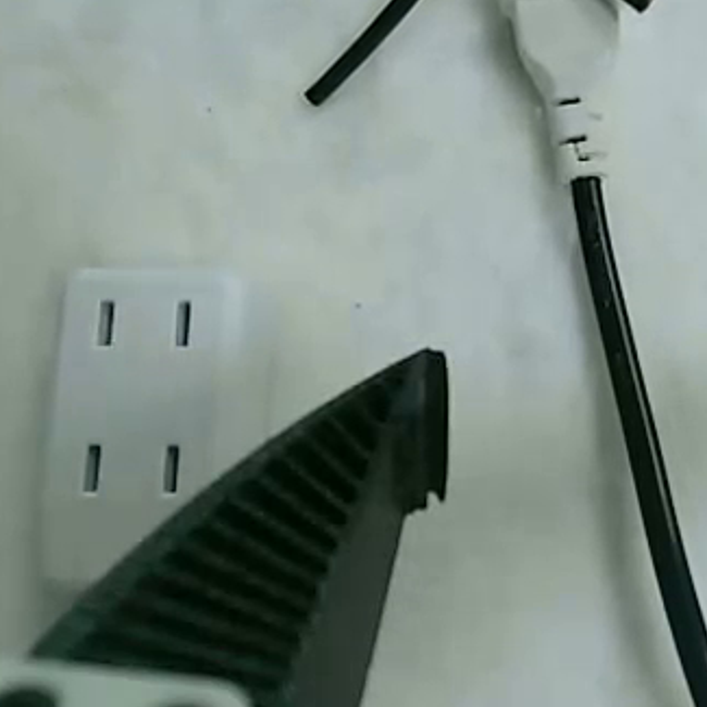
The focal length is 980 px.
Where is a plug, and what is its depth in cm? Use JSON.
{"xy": [560, 11], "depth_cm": 17.6}
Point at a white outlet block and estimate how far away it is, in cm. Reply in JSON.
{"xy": [164, 349], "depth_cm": 15.0}
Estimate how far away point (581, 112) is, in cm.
17.4
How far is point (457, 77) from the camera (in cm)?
18.4
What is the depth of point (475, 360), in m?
0.170
